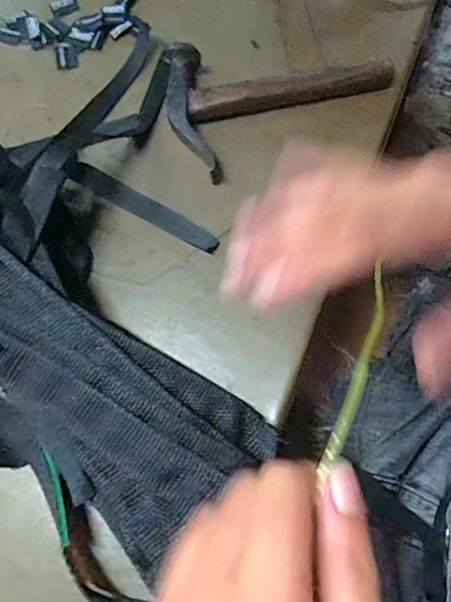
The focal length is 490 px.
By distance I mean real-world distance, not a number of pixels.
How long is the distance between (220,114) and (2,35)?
0.754 feet

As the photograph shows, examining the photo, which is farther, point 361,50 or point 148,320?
point 361,50

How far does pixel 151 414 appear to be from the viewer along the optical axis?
26.6 centimetres

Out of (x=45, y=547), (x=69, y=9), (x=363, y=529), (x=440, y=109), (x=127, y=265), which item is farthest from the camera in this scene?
(x=440, y=109)

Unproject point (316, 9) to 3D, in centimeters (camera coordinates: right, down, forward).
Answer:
(8.4, -27.2, 40.9)

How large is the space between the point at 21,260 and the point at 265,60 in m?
0.261

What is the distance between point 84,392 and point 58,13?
363 millimetres

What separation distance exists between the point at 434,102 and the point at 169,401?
52.9cm

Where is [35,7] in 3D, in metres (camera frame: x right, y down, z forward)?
(-0.182, -0.280, 0.444)

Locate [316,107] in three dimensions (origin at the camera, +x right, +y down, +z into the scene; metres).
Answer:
(0.075, -0.160, 0.376)

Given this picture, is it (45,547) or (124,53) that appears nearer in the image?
(45,547)

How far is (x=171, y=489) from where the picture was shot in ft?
0.855

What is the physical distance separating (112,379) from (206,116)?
0.706 feet

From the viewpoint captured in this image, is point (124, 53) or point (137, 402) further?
point (124, 53)

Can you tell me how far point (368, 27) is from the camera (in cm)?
39.8

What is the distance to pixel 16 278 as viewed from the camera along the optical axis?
283 mm

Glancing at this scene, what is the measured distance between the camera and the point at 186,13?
1.396 ft

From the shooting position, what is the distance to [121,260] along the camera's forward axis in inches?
13.96

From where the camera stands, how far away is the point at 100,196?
1.217ft

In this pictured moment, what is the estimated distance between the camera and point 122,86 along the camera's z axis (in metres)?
0.395

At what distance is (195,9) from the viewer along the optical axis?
0.427 meters

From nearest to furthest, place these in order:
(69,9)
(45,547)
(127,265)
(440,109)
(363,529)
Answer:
(363,529) → (45,547) → (127,265) → (69,9) → (440,109)

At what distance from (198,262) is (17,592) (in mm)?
207
